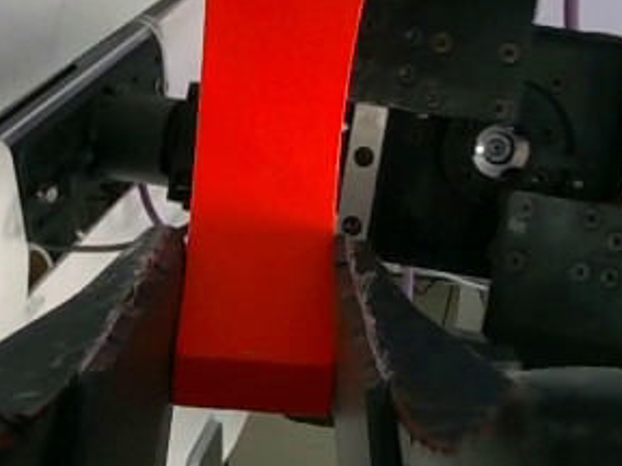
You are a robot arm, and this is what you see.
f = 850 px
Of the surface at [141, 272] and the red block at pixel [268, 180], nearest the camera position is the surface at [141, 272].
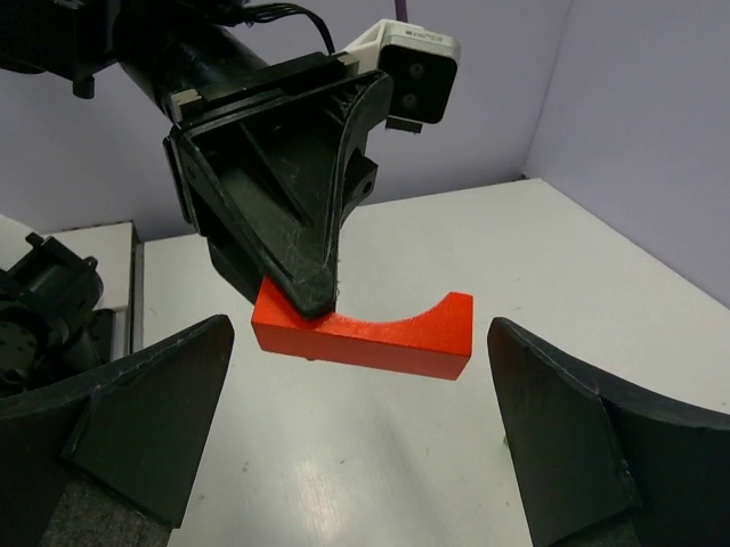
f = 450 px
Of the surface at [697, 160] and the red block at pixel [376, 336], nearest the camera position is the red block at pixel [376, 336].
